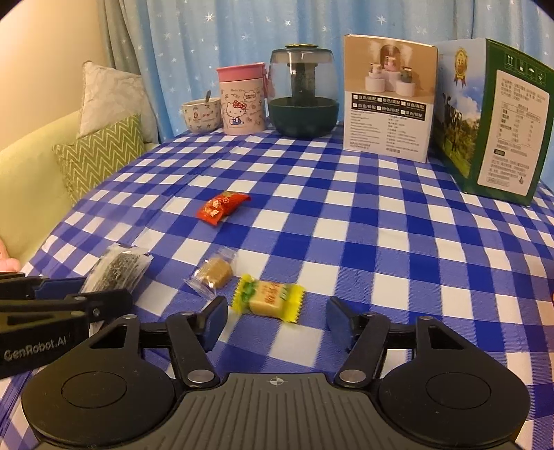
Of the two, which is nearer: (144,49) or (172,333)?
(172,333)

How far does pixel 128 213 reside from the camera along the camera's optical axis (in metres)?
0.271

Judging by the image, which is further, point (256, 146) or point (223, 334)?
point (256, 146)

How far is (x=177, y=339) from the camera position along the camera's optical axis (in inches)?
2.91

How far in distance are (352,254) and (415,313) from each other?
7.0 centimetres

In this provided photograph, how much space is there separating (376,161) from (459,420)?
0.343m

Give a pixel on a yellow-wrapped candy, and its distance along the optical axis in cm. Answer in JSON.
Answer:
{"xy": [268, 298], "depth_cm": 16.4}

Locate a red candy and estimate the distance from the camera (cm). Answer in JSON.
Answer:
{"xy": [222, 206], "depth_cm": 23.4}

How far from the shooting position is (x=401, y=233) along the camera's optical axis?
0.696 feet

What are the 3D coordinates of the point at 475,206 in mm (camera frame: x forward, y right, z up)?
(238, 234, 39)

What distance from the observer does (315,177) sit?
301 mm

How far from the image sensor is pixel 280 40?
565 mm

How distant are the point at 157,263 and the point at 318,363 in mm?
154

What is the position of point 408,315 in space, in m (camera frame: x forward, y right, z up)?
(0.153, 0.089, -0.051)

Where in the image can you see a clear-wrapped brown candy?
(213, 273)

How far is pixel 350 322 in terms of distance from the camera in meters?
0.097

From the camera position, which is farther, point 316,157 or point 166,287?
point 316,157

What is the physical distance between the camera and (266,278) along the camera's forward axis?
189 mm

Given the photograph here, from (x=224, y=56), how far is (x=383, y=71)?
0.648 m

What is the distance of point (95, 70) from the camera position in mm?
764
